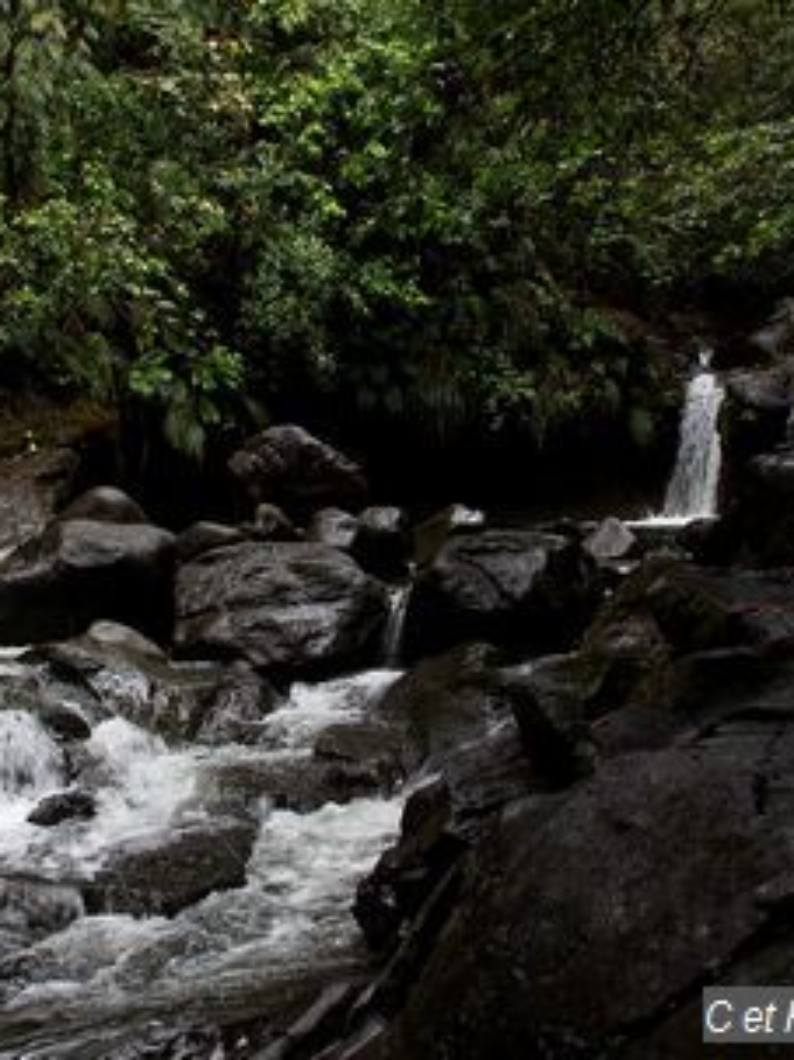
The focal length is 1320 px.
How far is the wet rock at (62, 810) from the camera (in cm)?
624.6
